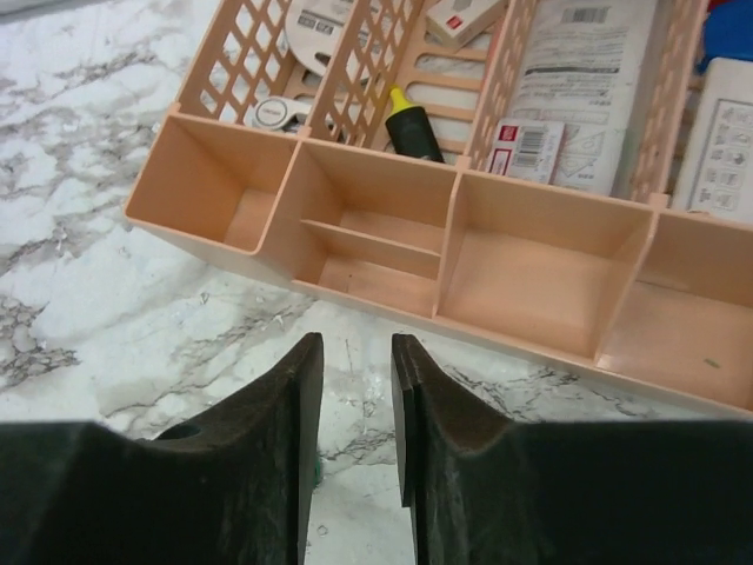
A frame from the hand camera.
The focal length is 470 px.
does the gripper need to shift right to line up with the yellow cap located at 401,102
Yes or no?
Yes
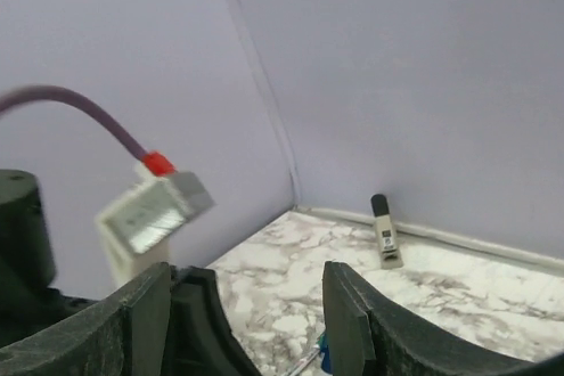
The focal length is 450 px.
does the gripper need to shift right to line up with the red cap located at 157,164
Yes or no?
No
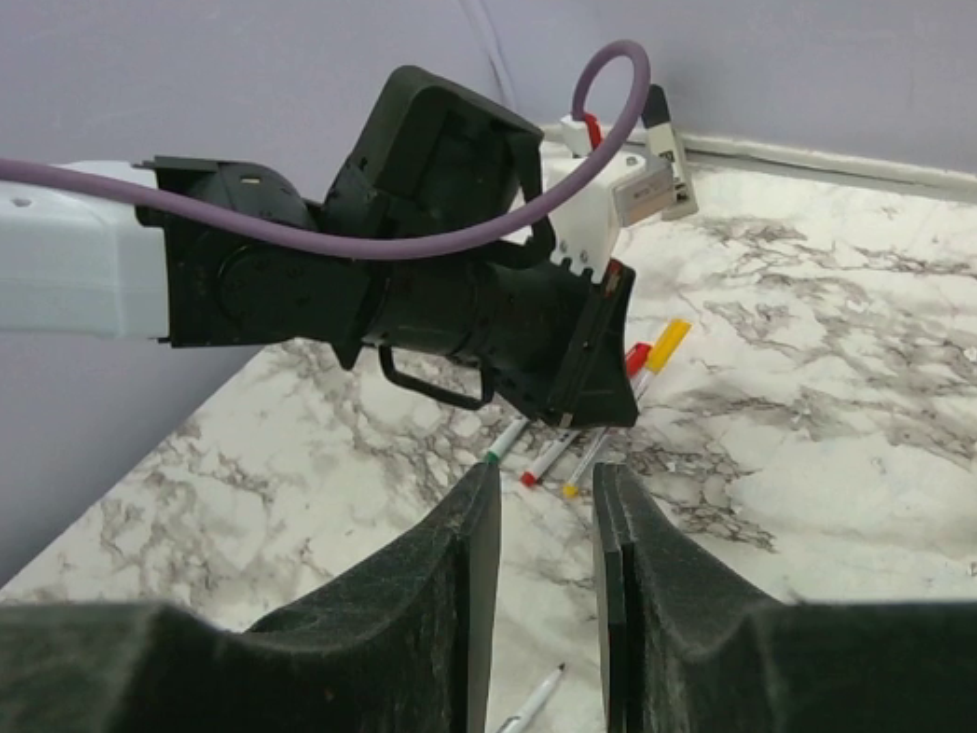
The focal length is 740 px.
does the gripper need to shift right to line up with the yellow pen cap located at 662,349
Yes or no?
Yes
